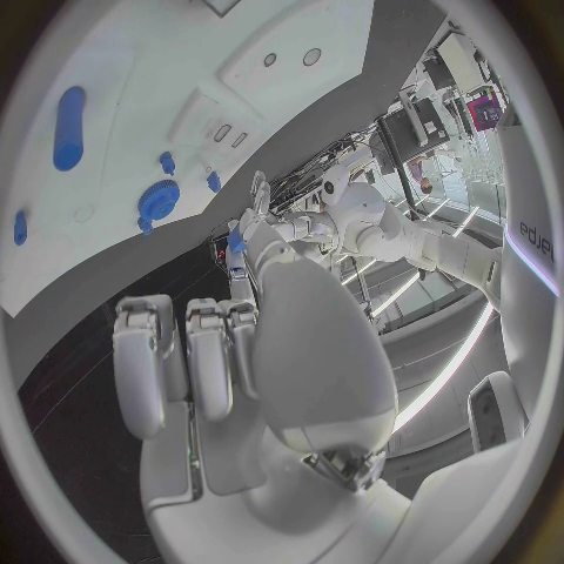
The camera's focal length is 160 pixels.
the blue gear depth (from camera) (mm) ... 160
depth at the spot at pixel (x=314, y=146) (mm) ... 397
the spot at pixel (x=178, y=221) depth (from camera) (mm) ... 296
